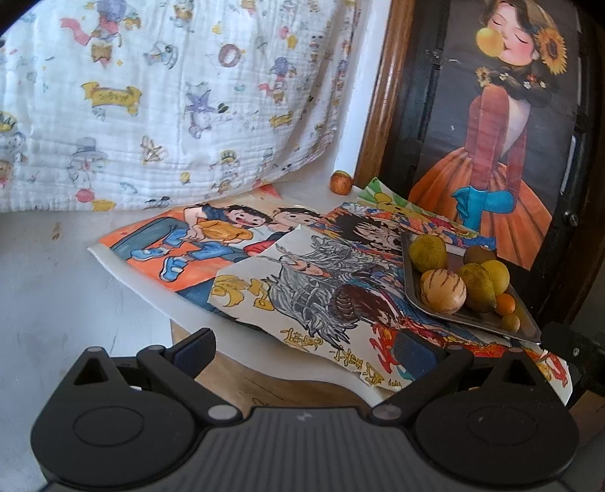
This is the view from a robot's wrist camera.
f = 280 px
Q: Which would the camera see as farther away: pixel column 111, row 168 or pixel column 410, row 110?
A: pixel column 410, row 110
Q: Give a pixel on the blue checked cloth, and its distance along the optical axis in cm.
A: The camera can't see the blue checked cloth from here.
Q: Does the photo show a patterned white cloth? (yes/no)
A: yes
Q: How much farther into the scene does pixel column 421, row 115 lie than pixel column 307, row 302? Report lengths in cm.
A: around 61.7 cm
